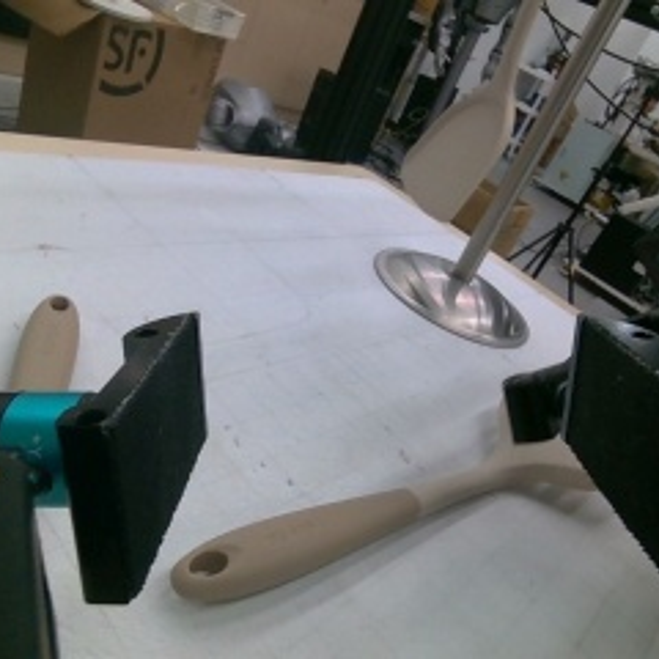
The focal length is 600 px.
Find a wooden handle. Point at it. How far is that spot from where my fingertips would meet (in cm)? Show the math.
Where the fingertips would meet: pixel (384, 361), depth ≈ 11.2 cm
Wooden handle: pixel (48, 344), depth ≈ 24.9 cm
Forward = object depth - fingertip depth = 24.9 - 11.2 = 13.7 cm
Right of the fingertips ≈ -12.8 cm
Down from the fingertips ≈ 0.1 cm
Distance = √(forward² + right² + down²) = √(13.7² + (-12.8)² + 0.1²) = 18.7 cm
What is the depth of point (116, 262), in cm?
35.3
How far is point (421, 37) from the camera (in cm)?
343.6
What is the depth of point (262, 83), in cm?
312.7
